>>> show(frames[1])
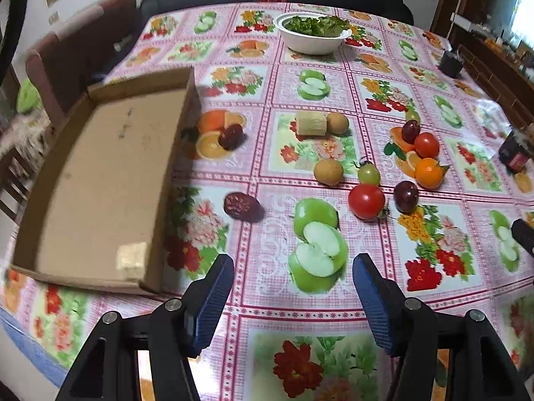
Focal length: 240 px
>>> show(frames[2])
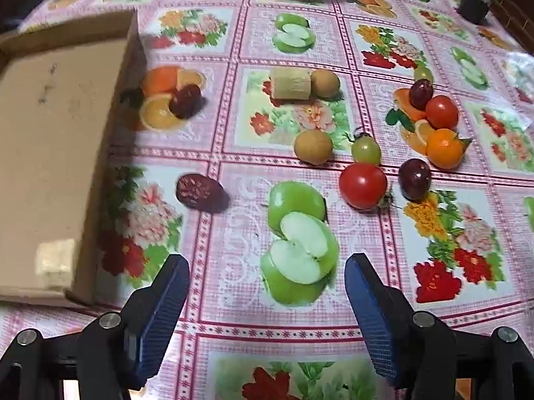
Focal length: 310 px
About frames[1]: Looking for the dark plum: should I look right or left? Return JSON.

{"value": "right"}

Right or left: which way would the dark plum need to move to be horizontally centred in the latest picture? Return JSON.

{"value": "left"}

